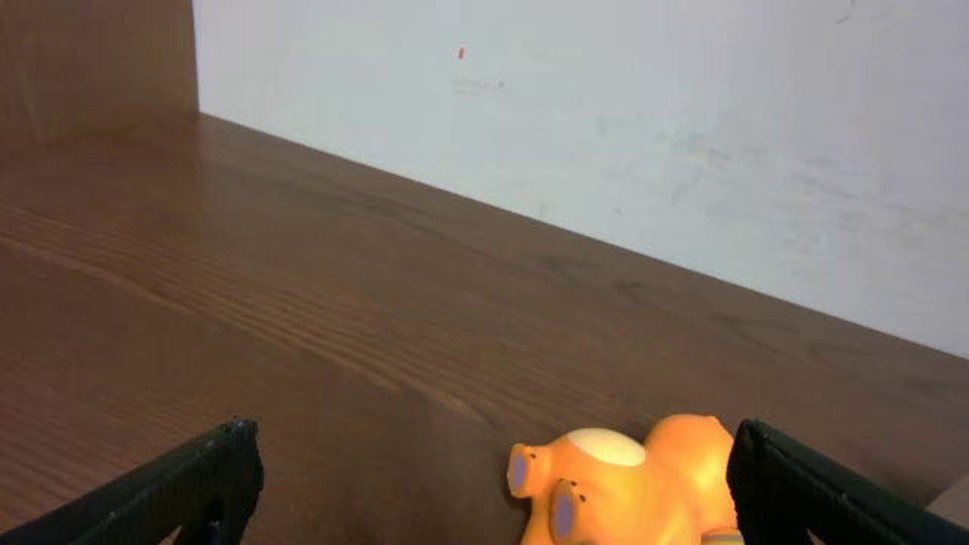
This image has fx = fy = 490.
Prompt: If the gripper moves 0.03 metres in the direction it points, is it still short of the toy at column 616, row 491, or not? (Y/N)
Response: Y

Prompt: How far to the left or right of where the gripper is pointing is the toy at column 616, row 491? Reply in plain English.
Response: Looks like 0.058 metres right.

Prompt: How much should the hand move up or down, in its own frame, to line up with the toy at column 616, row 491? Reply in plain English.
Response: Move 0.109 metres down.

